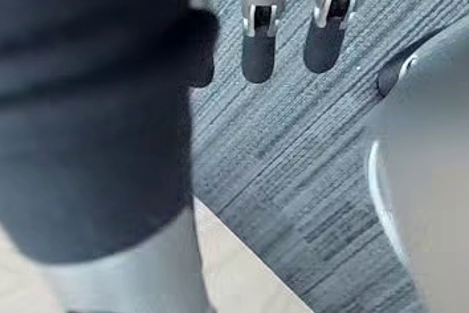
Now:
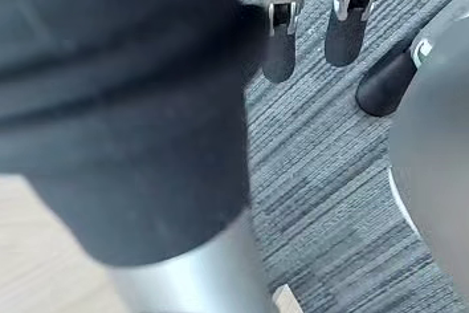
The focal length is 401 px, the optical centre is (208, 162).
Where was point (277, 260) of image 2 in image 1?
[321, 292]
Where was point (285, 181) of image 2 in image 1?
[327, 205]
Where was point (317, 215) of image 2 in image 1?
[363, 242]
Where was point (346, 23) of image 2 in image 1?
moved
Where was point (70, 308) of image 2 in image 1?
out of view
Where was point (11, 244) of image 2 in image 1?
hidden
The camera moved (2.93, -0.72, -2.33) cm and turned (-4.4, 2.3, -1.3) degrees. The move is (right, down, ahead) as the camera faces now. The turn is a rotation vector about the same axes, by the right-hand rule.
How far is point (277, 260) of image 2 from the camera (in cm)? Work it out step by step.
Same point in image 1: (321, 292)
Lens distortion: small
Corrected for the turn = (321, 292) rotated by (4.4, -2.3, 1.3) degrees = (299, 260)
Parallax in x = 299 − 277 = 22 px
Pixels from centre = 299 − 208 = 91 px
Depth = (focal length × move right − pixels from centre × move ahead) / parallax = (401 × 2.93 − 91 × (-2.33)) / 22 = (1174.93 − (-212.03)) / 22 = 1386.96 / 22 = 63.0 cm
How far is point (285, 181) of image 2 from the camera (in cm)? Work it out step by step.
Same point in image 1: (327, 205)
Lens distortion: small
Corrected for the turn = (327, 205) rotated by (4.4, -2.3, 1.3) degrees = (308, 176)
Parallax in x = 308 − 285 = 23 px
Pixels from centre = 308 − 208 = 100 px
Depth = (focal length × move right − pixels from centre × move ahead) / parallax = (401 × 2.93 − 100 × (-2.33)) / 23 = (1174.93 − (-233)) / 23 = 1407.93 / 23 = 61.2 cm
